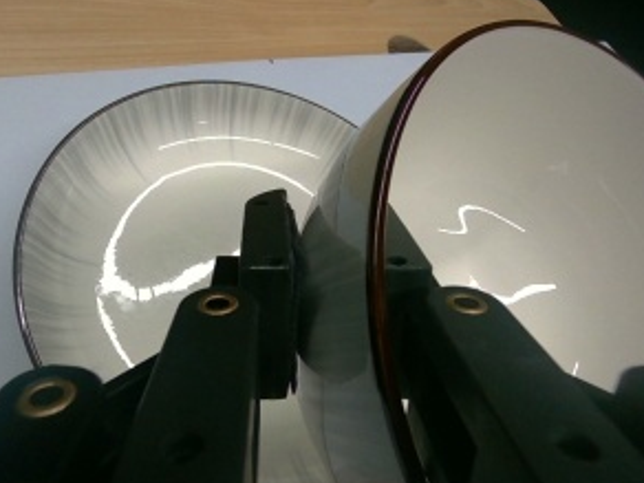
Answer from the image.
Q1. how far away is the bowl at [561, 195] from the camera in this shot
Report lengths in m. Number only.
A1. 0.125

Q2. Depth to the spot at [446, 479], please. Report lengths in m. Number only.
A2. 0.061

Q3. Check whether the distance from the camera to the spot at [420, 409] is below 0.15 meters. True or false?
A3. true

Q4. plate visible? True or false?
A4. true

